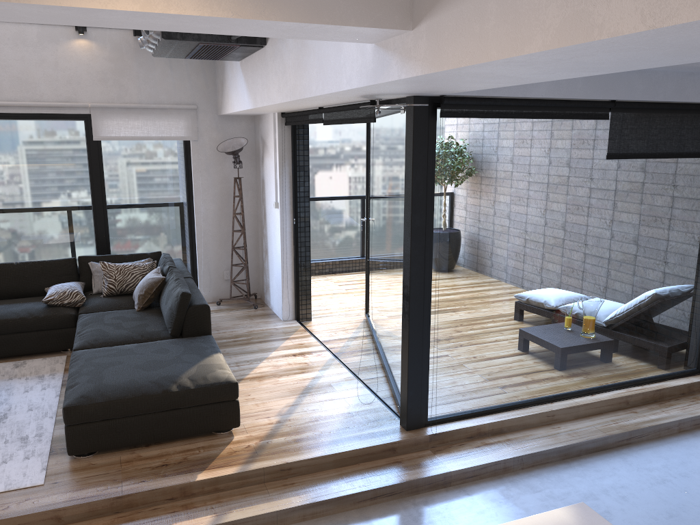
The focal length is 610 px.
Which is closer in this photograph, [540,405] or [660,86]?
[660,86]

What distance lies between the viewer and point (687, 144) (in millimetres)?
4146

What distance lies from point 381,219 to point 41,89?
3578 millimetres

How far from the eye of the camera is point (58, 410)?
4.14 m

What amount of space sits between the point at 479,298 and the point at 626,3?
8.67ft

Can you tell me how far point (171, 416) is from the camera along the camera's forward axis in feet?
11.9

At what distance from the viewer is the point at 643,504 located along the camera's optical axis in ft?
11.2

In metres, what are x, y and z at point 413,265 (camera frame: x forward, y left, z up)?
(3.62, -0.38, 0.04)

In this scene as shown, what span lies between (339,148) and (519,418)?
40552mm

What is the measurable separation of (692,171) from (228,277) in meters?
4.64

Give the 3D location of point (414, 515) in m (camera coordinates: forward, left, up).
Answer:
(3.32, -0.35, -1.34)

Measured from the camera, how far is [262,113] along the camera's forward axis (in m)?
5.86

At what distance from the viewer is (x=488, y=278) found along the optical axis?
3888 mm

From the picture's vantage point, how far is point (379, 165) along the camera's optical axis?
5110 millimetres

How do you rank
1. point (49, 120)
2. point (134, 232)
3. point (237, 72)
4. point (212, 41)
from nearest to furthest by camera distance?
point (212, 41), point (237, 72), point (49, 120), point (134, 232)

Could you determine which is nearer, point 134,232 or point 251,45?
point 251,45

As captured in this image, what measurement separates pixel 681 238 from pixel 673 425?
1.35 m

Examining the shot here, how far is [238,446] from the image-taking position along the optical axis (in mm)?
3663

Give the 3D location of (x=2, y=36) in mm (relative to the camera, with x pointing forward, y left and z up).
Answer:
(5630, 3229, 2185)

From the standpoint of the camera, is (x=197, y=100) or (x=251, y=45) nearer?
(x=251, y=45)

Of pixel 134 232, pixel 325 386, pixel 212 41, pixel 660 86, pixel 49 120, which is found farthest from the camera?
pixel 134 232

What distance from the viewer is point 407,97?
3475mm

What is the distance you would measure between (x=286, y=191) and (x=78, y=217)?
2226mm
